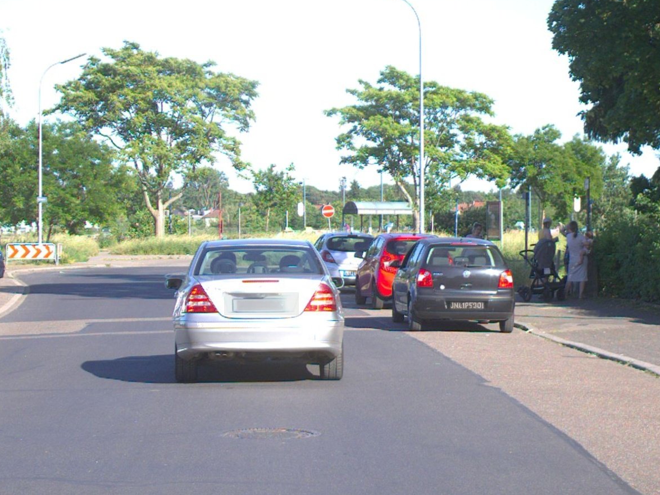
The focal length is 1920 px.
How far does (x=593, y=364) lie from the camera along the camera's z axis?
74.8 ft

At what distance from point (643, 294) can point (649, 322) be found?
733cm

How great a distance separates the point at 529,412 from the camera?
1620 cm

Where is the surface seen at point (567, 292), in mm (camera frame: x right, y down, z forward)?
(4792, 900, 38760)

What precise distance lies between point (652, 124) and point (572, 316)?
5.40 metres

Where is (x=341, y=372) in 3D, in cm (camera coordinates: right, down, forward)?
(11, 122, 1886)

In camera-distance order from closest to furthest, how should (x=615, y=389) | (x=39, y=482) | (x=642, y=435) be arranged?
(x=39, y=482) → (x=642, y=435) → (x=615, y=389)

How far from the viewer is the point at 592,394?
18.0 meters

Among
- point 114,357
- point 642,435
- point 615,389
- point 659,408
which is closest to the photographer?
point 642,435

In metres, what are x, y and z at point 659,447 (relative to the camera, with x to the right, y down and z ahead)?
(2.33, 1.40, 13.58)

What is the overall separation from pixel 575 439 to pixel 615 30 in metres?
21.1

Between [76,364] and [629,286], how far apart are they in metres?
19.0

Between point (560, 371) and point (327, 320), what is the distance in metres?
4.27

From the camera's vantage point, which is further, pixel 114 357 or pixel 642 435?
pixel 114 357

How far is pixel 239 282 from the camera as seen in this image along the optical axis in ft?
59.3

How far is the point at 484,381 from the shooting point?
19.7 metres

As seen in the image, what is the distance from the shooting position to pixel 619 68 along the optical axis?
117ft

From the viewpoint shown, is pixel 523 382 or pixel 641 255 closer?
pixel 523 382

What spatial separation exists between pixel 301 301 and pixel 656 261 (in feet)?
62.5

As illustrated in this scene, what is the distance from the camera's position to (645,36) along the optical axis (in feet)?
113

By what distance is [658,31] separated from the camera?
34916 mm

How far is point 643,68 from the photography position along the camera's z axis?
3528 cm

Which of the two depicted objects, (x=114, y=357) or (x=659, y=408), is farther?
(x=114, y=357)
